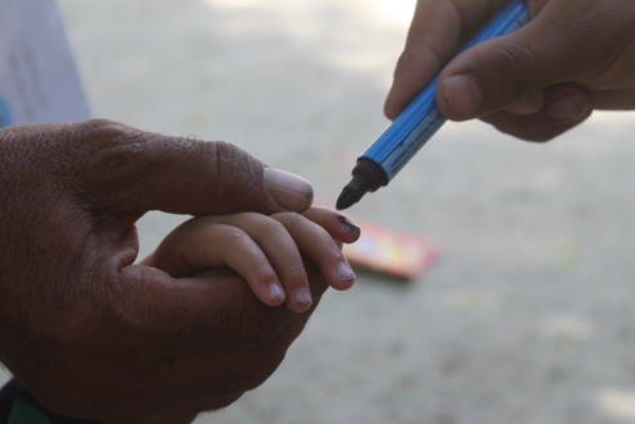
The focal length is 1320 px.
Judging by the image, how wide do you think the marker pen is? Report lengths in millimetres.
Roughly 14 mm

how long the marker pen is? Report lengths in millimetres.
Roughly 103 mm

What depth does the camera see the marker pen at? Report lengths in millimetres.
Roughly 510 mm

